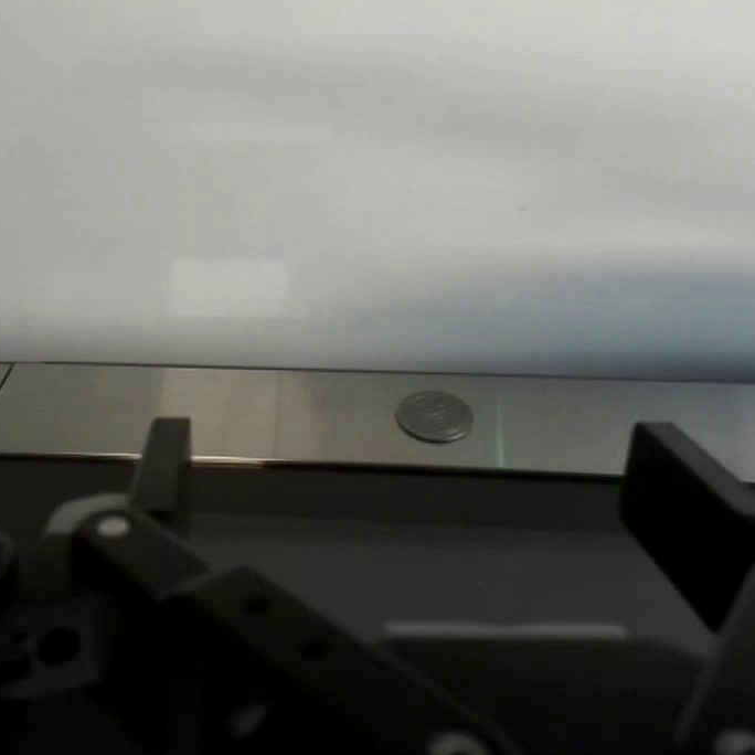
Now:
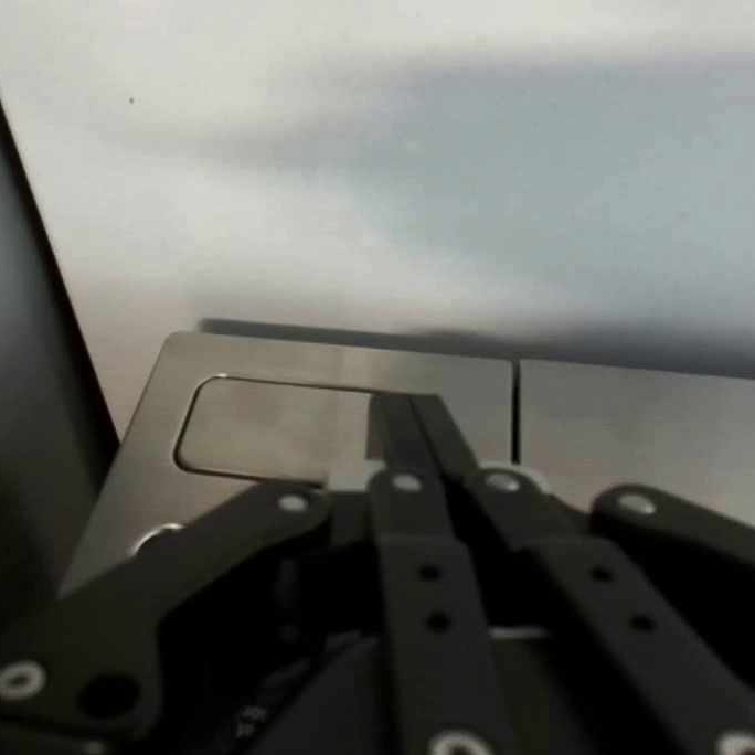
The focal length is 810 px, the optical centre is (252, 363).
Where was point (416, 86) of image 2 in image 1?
out of view
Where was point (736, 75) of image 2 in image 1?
[64, 212]
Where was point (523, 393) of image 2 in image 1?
[8, 379]
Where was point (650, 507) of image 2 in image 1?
on the gripper
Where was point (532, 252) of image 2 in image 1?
[19, 305]
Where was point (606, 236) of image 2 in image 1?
[49, 294]
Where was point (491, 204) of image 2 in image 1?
out of view
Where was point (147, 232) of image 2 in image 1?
out of view
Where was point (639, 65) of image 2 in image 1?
[21, 208]
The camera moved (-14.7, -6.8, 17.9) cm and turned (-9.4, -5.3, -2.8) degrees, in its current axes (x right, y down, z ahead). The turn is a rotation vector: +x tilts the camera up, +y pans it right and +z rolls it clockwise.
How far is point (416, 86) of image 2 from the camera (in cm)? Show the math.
In image 1: out of view, so can't triangulate
Depth ~ 18.7 cm
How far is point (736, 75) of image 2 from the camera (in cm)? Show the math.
In image 1: (64, 212)
Lens distortion: small
Corrected for the turn = (64, 212) rotated by (9.4, 5.3, 2.8) degrees = (146, 65)
Shift in x = 146 - 736 = -590 px
Pixels from centre = 146 - 252 = -106 px
Depth = (focal length * move right - pixels from centre * move ahead) / shift = (810 * (-14.7) - (-106) * 17.9) / (-590) = (-11907 - (-1897.4)) / (-590) = -10009.6 / (-590) = 17.0 cm
